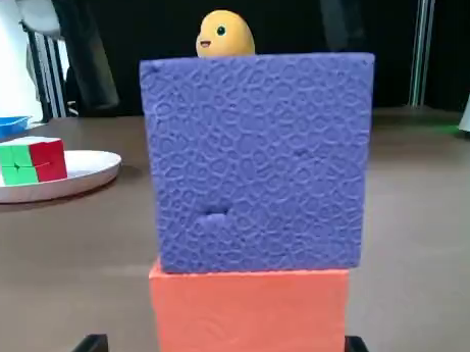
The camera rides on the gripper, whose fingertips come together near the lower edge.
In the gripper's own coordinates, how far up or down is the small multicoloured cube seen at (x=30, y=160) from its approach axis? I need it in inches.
up 2.8 inches

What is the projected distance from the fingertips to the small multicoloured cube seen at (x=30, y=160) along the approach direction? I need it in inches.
around 10.9 inches

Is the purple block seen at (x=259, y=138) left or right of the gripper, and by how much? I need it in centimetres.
right 1.2 centimetres

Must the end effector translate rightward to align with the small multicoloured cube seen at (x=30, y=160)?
no

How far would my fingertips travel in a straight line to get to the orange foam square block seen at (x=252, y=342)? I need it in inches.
around 1.3 inches

